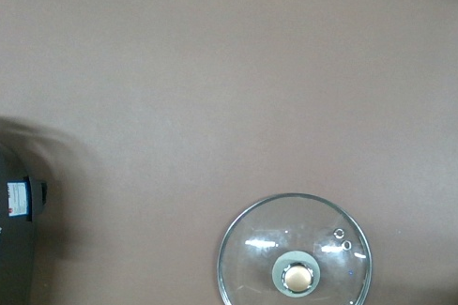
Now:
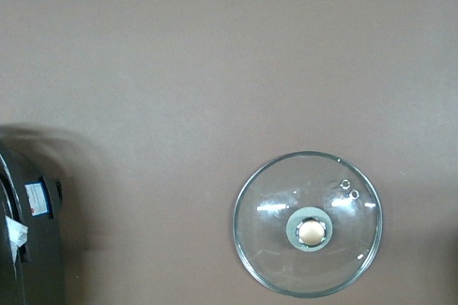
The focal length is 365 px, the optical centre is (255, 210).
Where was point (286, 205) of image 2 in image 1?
[276, 244]
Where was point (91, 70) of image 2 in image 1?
[100, 77]
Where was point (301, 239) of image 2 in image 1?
[286, 284]
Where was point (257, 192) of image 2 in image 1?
[249, 227]
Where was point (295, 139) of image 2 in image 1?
[295, 179]
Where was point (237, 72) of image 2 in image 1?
[248, 104]
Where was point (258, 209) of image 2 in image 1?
[246, 244]
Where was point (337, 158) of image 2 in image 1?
[334, 205]
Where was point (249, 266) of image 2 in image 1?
[227, 302]
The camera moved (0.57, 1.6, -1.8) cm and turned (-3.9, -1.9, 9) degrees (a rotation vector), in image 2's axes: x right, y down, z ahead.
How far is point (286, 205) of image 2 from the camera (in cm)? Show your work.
Match in image 1: (276, 244)
Lens distortion: small
With the camera's turn undone = (276, 244) rotated by (3.9, 1.9, -9) degrees = (291, 215)
Shift in y = 215 - 205 = 10 px
Pixels from centre = 215 - 210 = 5 px
Depth = (focal length * move down - pixels from centre * move ahead) / shift = (365 * 1.6 - 5 * (-1.8)) / 10 = (584 - (-9)) / 10 = 593 / 10 = 59.3 cm
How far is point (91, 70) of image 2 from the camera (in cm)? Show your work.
Match in image 1: (100, 77)
Lens distortion: small
With the camera's turn undone = (100, 77) rotated by (3.9, 1.9, -9) degrees = (89, 76)
Shift in y = 76 - 70 = 6 px, too small to triangulate
Depth by eye ~ 57.1 cm
